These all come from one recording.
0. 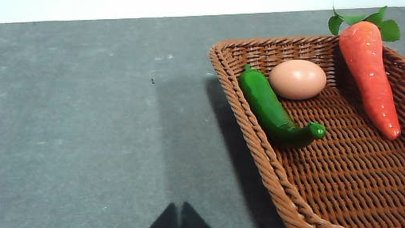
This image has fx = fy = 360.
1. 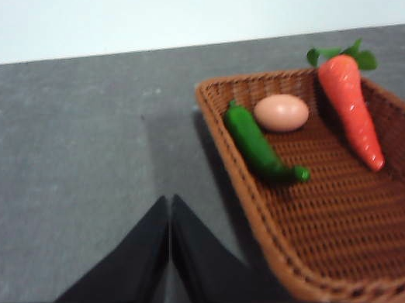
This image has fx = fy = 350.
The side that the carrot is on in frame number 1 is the right.
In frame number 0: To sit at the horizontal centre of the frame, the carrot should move left.
